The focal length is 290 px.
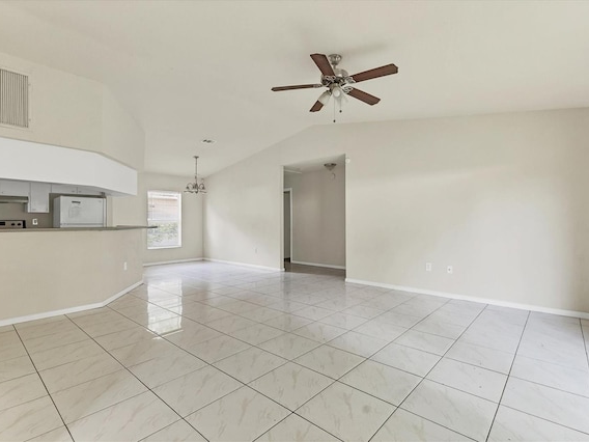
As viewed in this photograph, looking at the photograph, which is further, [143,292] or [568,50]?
[143,292]

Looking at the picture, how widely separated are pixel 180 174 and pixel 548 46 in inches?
334

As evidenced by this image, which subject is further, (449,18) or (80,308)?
(80,308)

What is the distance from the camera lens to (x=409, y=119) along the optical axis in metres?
4.91

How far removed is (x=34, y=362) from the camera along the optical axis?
2.57 meters

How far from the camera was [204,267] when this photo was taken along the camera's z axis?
25.8 feet

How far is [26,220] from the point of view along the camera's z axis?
4243mm

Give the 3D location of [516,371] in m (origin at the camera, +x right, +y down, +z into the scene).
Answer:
(1.84, 1.24, 2.34)

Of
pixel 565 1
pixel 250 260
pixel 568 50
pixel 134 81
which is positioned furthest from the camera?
pixel 250 260

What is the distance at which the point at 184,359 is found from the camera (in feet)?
8.48

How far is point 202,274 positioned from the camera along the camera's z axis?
6789 mm

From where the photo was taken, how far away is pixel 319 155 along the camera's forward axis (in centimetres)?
621

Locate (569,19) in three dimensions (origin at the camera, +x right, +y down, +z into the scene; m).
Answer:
(2.05, -1.50, 2.10)

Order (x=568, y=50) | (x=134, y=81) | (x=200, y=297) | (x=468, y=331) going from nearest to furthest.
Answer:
(x=568, y=50)
(x=468, y=331)
(x=134, y=81)
(x=200, y=297)

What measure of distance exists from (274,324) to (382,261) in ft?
8.64

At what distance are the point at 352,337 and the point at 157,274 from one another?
17.4 feet

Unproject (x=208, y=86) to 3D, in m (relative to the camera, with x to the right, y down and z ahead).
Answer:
(-1.17, -1.85, 4.01)

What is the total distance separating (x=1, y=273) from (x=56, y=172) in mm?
1316

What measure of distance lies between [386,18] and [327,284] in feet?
14.3

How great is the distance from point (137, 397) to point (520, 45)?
4131mm

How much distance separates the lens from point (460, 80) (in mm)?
3263

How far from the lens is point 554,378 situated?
224cm
